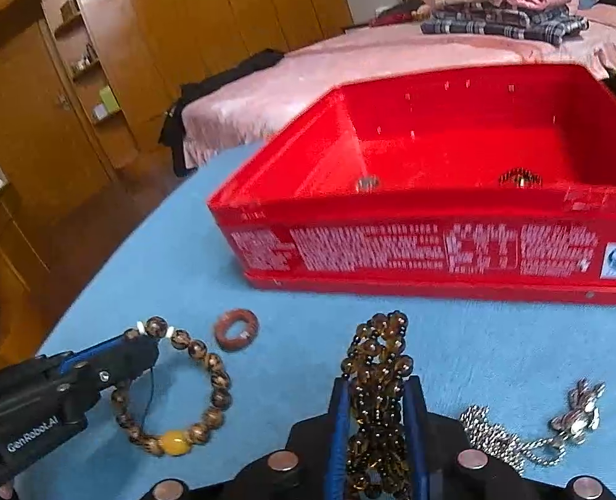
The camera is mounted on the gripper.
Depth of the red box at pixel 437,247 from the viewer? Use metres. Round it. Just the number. 0.17
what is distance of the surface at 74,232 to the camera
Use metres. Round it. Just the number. 2.63
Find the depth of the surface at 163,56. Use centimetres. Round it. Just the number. 266
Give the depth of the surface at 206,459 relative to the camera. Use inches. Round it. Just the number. 6
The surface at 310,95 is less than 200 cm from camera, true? Yes
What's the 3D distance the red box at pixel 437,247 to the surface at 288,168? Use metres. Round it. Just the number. 0.17
